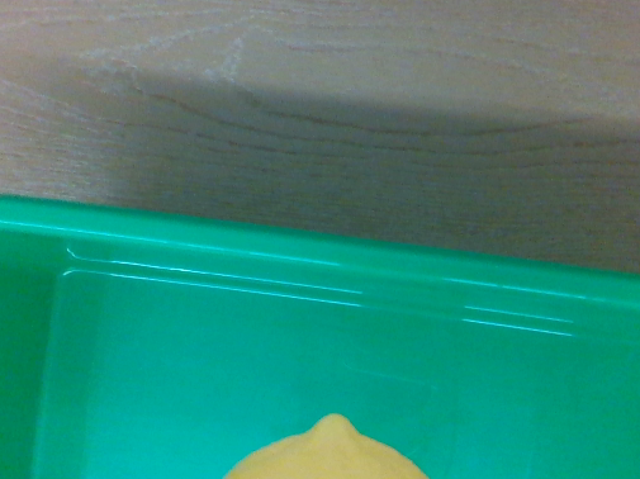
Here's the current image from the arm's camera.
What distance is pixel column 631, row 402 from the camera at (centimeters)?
39.1 centimeters.
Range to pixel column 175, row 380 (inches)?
16.1 inches.
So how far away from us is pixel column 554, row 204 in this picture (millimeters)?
396 millimeters.
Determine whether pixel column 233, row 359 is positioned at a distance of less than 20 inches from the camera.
Yes.
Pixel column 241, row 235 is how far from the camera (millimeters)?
280 millimeters.
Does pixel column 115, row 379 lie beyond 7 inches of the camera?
Yes.
